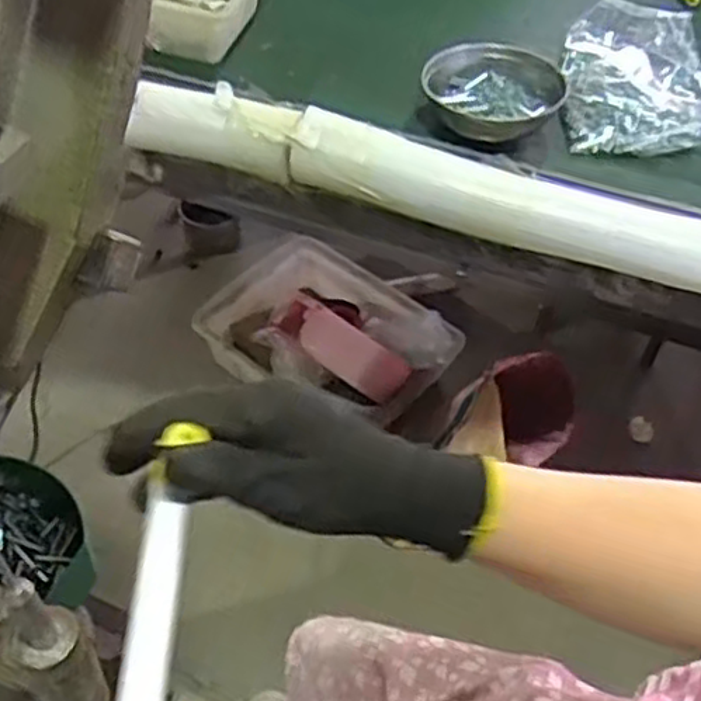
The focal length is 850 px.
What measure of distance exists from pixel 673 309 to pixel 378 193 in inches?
13.39

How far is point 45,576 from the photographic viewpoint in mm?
616

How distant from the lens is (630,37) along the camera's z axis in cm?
111.9

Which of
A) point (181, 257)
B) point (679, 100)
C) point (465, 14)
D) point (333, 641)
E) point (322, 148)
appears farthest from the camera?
point (181, 257)

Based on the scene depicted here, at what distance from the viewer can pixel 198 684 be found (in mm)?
1356

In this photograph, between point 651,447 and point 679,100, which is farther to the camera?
point 651,447

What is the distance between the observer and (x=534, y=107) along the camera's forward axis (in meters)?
0.982

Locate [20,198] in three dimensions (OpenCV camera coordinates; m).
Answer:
(-0.110, -0.050, 0.283)

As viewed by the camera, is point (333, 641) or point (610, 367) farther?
point (610, 367)

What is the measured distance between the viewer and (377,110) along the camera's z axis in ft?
3.120

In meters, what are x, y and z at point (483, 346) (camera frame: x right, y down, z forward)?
(0.327, -0.009, 2.107)

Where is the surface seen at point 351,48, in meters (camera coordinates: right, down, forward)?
(0.001, -0.382, 1.101)

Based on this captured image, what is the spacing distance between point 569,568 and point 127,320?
1.777 metres

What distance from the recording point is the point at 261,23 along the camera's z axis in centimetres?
107.5

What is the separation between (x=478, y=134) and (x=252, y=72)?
0.285m

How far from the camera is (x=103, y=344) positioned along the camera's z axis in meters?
2.016

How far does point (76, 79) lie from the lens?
0.275 metres

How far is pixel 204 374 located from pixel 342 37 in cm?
122.6

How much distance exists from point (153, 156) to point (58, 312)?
2.298 feet

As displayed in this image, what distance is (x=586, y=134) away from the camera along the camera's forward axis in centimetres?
97.5

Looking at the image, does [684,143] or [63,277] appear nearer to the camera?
[63,277]

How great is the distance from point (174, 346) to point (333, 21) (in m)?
1.146

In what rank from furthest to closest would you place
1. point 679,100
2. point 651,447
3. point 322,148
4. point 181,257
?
point 181,257 → point 651,447 → point 679,100 → point 322,148
